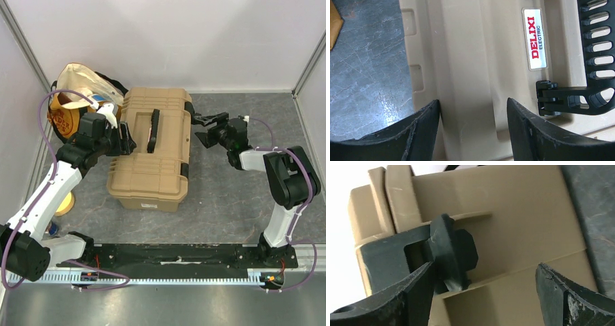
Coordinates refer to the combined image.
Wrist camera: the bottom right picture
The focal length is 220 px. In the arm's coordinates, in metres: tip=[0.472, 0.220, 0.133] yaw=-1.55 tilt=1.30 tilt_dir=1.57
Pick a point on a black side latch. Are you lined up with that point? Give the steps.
Black side latch: at (454, 254)
Spot straight below the gripper: (485, 268)
Offset right in the picture ≈ -0.010 m
Offset up in the picture ≈ 0.009 m
Picture right, in the arm's axes = (cos(yaw), sin(yaw)) = (cos(-1.55), sin(-1.55)) = (0.021, -1.000)
Picture up, in the arm's axes = (-sin(yaw), cos(yaw)) = (1.000, 0.021)
Move = offset right × picture right + offset up × picture up = -0.010 × (0.021, -1.000) + 0.009 × (1.000, 0.021) = (0.009, 0.010) m
New position = tip + move = (0.472, 0.220) + (0.009, 0.010) = (0.481, 0.230) m
Length of the move = √(0.009² + 0.010²) = 0.013 m
Lined up (within 0.02 m)? 0.013 < 0.02, so yes
